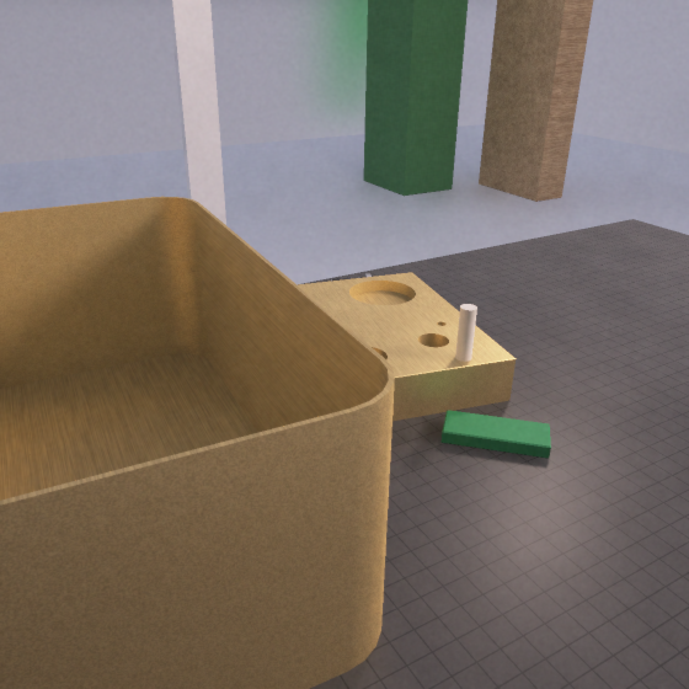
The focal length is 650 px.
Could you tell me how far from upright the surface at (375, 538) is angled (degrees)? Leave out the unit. 0
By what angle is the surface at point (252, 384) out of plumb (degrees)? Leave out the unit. 0
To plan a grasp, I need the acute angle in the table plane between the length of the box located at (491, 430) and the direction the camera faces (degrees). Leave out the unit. 77
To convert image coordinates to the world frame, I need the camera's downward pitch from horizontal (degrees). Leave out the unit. 27
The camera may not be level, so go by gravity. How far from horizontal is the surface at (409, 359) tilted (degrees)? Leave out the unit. 0
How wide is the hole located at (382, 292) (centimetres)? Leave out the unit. 5.5
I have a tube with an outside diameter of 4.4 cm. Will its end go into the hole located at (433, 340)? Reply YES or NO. NO
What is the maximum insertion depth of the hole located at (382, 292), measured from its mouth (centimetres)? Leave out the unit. 0.9
